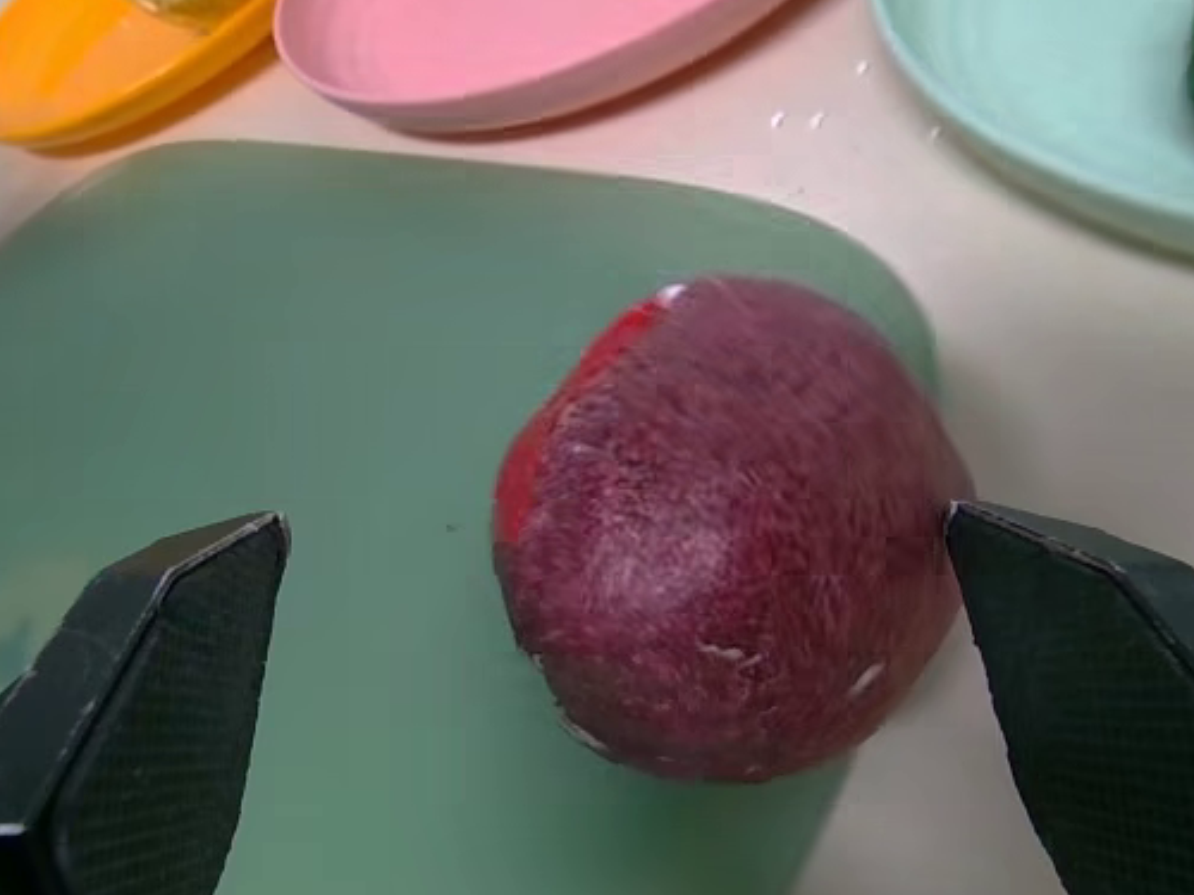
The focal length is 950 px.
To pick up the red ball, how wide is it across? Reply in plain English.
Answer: Measured across, the red ball comes to 5.2 cm.
